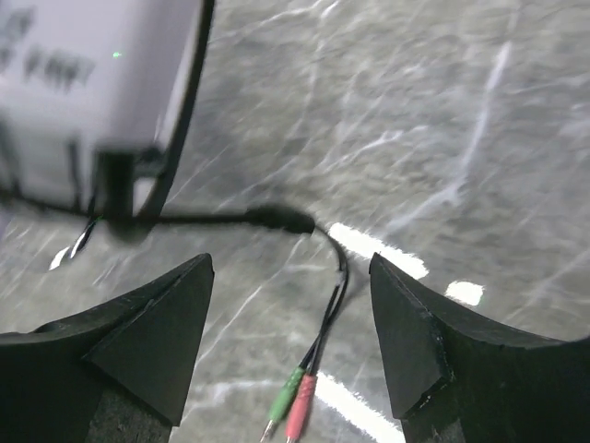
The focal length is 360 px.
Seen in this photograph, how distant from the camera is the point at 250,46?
12.67 inches

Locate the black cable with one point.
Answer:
(277, 220)

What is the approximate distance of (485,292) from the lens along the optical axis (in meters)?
0.183

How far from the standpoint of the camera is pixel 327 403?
0.205m

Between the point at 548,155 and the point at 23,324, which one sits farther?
the point at 23,324

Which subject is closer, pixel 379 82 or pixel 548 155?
pixel 548 155

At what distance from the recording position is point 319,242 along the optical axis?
0.774 ft

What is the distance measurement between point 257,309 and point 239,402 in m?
0.059

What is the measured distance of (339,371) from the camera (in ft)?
0.679

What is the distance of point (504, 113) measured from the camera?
202 millimetres

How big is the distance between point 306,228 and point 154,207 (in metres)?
0.110

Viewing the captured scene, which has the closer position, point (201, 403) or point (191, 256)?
point (201, 403)

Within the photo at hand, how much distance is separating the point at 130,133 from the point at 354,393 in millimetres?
185

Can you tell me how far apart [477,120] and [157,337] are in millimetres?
201

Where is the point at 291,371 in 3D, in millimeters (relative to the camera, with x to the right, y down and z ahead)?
(-6, 93, 221)

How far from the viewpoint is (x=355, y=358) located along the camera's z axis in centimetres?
20.5

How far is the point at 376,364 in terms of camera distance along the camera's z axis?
19.9 cm

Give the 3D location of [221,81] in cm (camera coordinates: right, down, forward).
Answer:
(-7.3, -12.5, 32.7)
